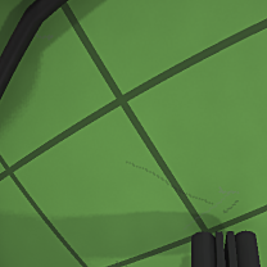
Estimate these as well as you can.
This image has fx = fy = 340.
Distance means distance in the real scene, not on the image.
pixel (27,21)–pixel (28,9) distance - 0.3cm
sensor-to-pixel (168,124) distance - 9.3cm
farther from camera (pixel (27,21) vs pixel (43,157)) - pixel (43,157)
Distance (pixel (84,49), pixel (168,124)) - 3.2cm
